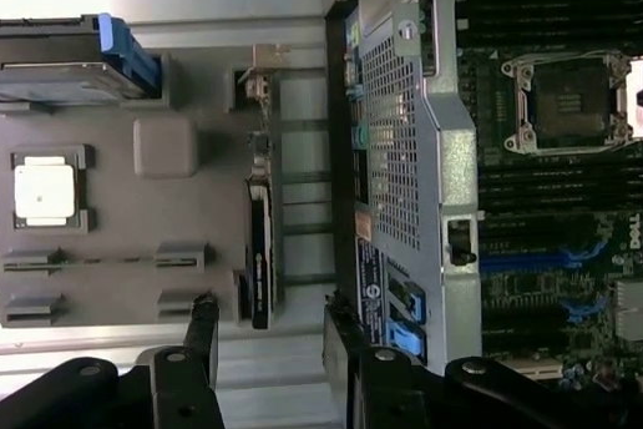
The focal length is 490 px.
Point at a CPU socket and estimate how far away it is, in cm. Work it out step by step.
Location: (577, 101)
Endpoints: (516, 106), (640, 100)
Size in pixels = √((640 - 516)² + (106 - 100)²) = 124 px
Actual size ≈ 8.9 cm
Depth = focal length × actual size / size in pixels = 490 × 8.9 / 124 = 35.2 cm
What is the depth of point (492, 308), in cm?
36.6
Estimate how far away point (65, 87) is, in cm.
27.2
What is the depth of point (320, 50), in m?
0.372
